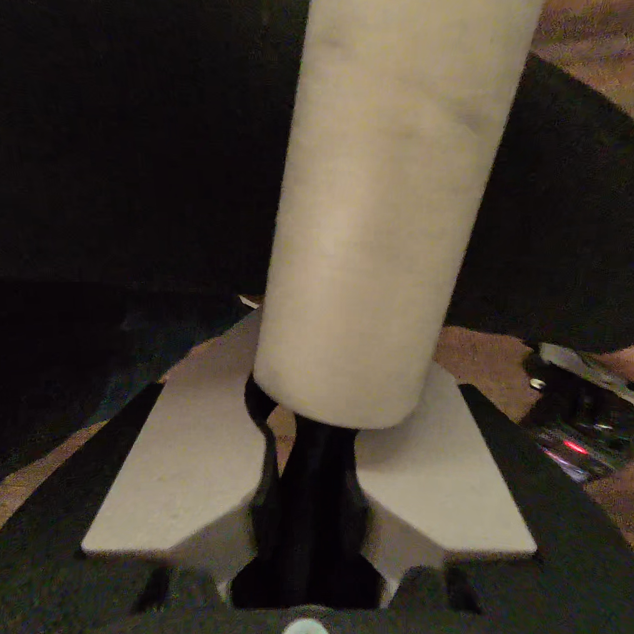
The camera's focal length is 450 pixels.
**Question:** I'm trying to figure out if pixel [600, 581] or pixel [196, 195] is closer to the camera. Which?
**Answer:** pixel [600, 581]

**Question:** What is the depth value of pixel [567, 341]? Measure in mm. Leave out the unit.
**Answer:** 172

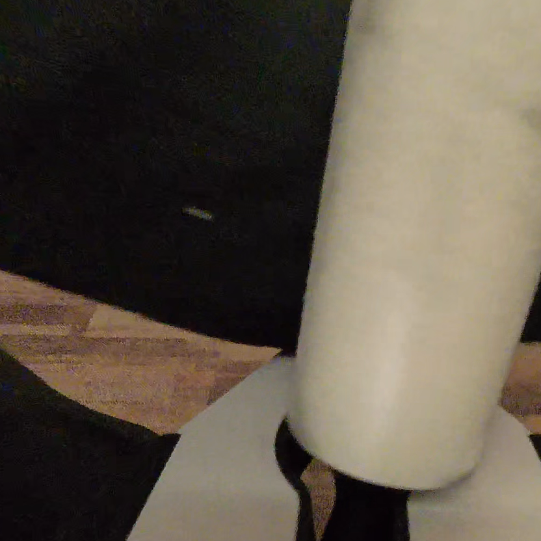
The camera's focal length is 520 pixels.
**Question:** I'm trying to figure out if pixel [347, 266] or pixel [241, 340] is closer to the camera. Which?
**Answer:** pixel [347, 266]

**Question:** What is the depth value of pixel [491, 147]? Measure in mm. Leave out the unit.
**Answer:** 57

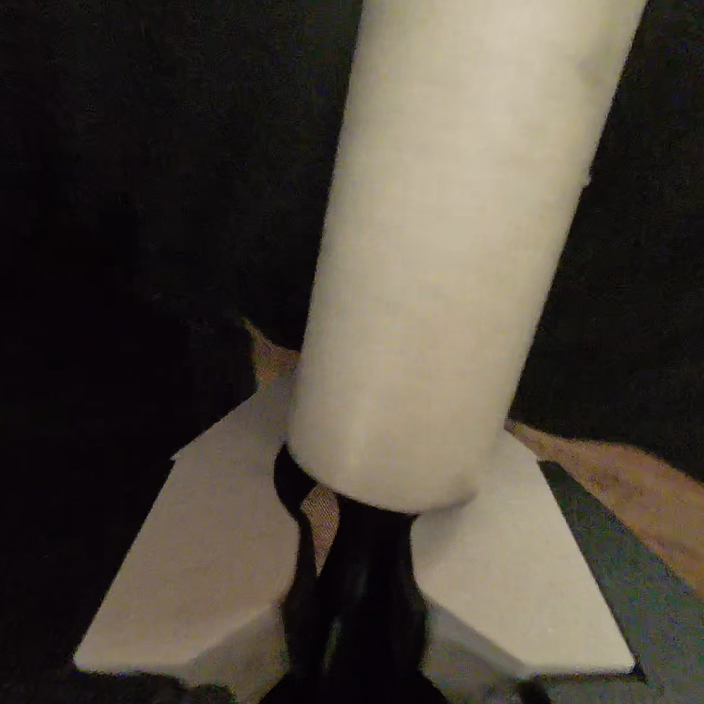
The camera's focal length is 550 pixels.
**Question:** I'm trying to figure out if pixel [660, 75] or pixel [87, 569] is closer to the camera. Which?
**Answer:** pixel [87, 569]

**Question:** What is the depth value of pixel [547, 5]? Measure in mm. Leave out the unit.
**Answer:** 58

